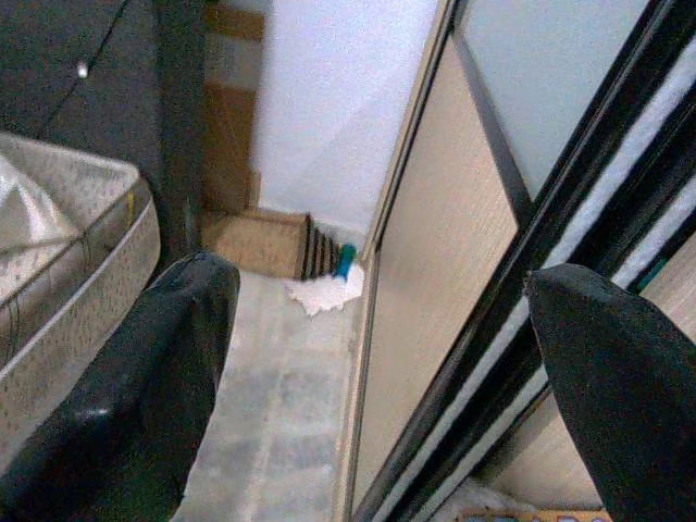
Prompt: What's the camera's distance to the black-framed sliding wardrobe door at (456,218)?
Response: Approx. 55.8cm.

Prompt: is the spot at (608,504) further away than 4.8cm from cam
Response: Yes.

Prompt: From the camera's point of view, which is nearer: the spot at (57,415) or the spot at (670,28)?
Response: The spot at (57,415).

Prompt: the depth at the spot at (82,386)?
Response: Approx. 5.7cm.

Prompt: Has the spot at (455,30) got more than 40cm of space between it and the camera?
Response: Yes.

Prompt: Checking: how far is the spot at (603,452) from my camera right now?
Response: Approx. 7.5cm.

Prompt: How far does the camera sit from the spot at (609,239)?
Response: Approx. 25.8cm.

